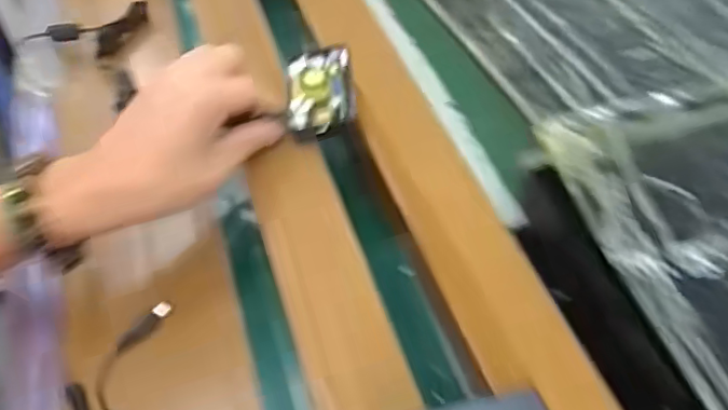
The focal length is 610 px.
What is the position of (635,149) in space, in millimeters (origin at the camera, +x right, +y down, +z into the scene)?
(144, -31, 349)

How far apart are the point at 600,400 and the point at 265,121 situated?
0.785 feet

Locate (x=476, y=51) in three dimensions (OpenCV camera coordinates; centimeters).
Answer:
(9.4, -13.3, 54.1)

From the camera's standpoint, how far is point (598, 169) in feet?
1.109

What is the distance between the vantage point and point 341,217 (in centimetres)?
35.3

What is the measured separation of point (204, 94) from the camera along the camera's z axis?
1.094ft

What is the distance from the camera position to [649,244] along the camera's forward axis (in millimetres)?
311

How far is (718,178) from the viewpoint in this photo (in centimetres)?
34.0

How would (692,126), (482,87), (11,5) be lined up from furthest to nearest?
(11,5) → (482,87) → (692,126)

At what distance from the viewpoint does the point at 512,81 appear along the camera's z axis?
1.686 feet

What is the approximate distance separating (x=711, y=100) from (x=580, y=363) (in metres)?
0.169

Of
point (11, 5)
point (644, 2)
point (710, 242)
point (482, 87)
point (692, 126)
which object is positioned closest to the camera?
point (710, 242)

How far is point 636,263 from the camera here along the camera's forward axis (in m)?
0.304

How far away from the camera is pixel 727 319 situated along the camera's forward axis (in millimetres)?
290

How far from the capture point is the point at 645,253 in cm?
30.8

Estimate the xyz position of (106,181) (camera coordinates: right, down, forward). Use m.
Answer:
(-0.134, -0.012, 0.306)

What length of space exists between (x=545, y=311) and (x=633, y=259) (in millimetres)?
75

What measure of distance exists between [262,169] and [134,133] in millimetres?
89

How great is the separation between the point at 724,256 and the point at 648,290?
1.73 inches

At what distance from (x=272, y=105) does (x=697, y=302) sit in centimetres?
24.5

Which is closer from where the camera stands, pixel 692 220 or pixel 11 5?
pixel 692 220

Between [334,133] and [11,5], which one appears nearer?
[334,133]
